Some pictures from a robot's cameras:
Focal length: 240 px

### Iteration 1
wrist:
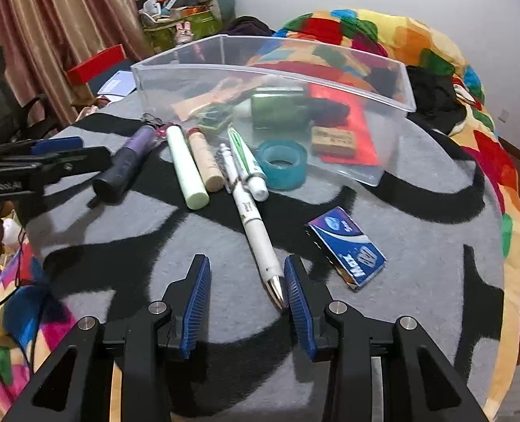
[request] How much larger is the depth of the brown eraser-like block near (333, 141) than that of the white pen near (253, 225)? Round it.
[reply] 3 centimeters.
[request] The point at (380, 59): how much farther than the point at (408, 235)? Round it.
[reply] 7 centimeters.

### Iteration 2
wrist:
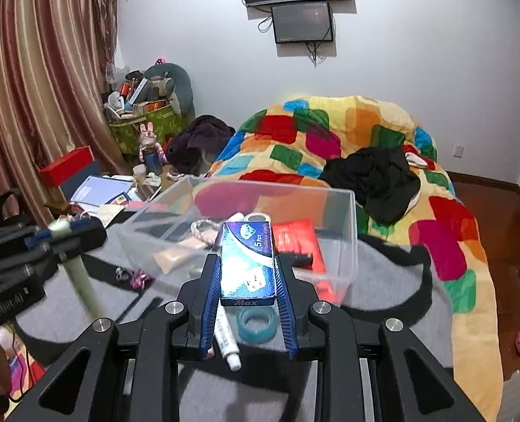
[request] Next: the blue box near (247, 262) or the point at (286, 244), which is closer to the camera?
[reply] The blue box near (247, 262).
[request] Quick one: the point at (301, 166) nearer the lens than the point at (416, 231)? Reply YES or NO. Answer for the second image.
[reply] NO.
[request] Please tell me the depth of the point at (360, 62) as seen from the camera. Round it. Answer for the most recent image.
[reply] 130 centimeters.
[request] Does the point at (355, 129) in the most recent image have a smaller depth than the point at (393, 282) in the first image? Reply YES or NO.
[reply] NO.
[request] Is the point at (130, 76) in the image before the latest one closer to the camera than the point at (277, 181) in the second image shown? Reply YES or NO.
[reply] NO.
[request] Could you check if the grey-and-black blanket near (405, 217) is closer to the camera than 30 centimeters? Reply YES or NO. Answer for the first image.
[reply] YES.
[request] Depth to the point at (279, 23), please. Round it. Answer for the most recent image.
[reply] 123 centimeters.
